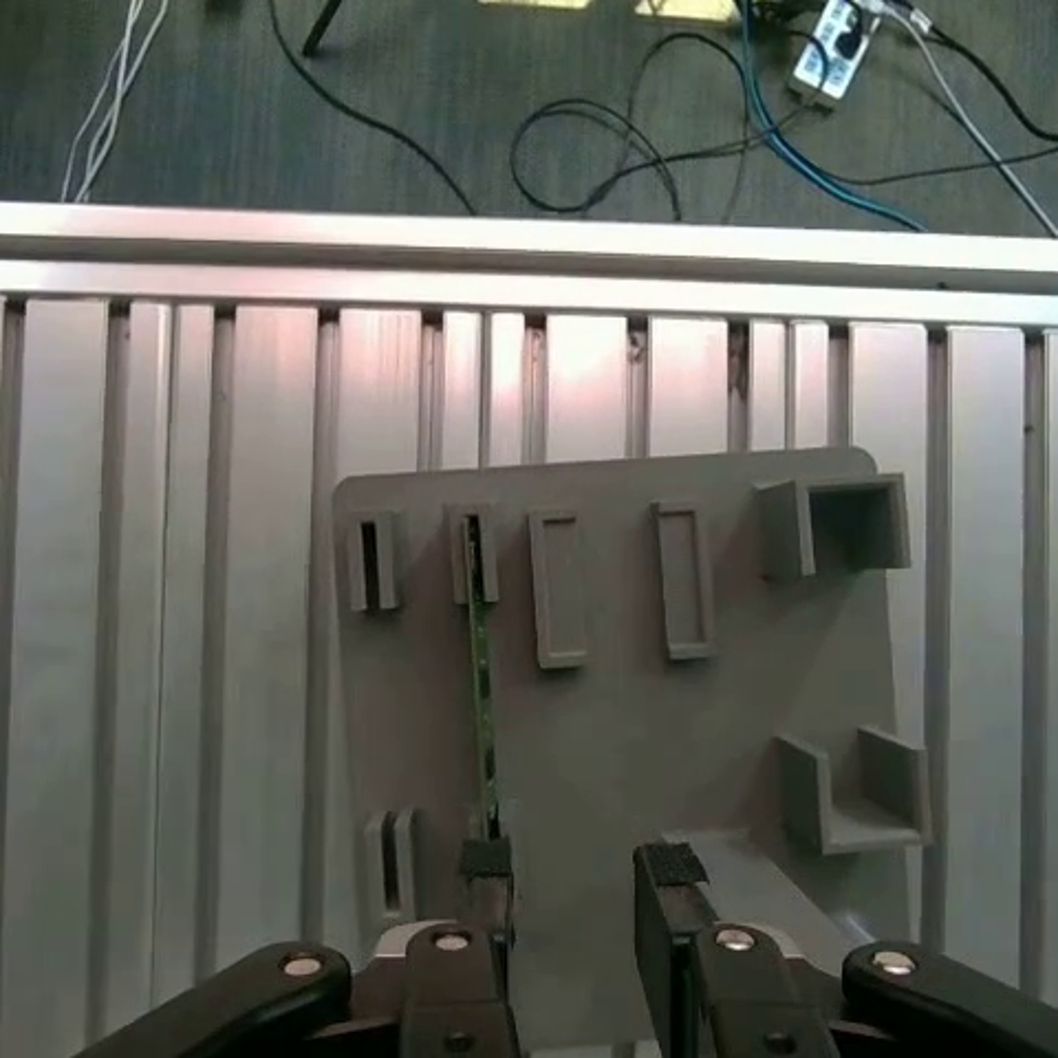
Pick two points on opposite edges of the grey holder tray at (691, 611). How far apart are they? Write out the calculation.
Physical span ≈ 20.3 cm
Edge pixels: (354, 770), (893, 727)
Span in pixels = √((893 - 354)² + (770 - 727)²) = 541 px
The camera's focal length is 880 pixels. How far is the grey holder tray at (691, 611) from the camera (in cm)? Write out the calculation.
Depth = focal length × physical span / span in pixels = 880 × 20.3 / 541 = 33.0 cm
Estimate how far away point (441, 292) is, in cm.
33.7
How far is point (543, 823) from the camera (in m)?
0.324
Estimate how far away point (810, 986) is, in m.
0.109
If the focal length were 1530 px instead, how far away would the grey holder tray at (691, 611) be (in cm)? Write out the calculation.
Depth = focal length × physical span / span in pixels = 1530 × 20.3 / 541 = 57.4 cm
